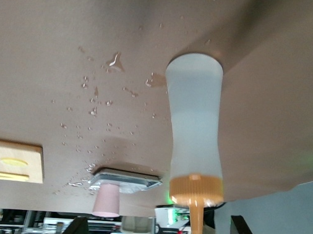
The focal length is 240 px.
Input: Say which is nearer to the lens: the sauce bottle at (194, 124) or the pink cup at (107, 201).
Output: I'd say the sauce bottle.
Input: To pick up the pink cup at (107, 201), how wide is it across?
Output: I'd put it at 6.8 cm.
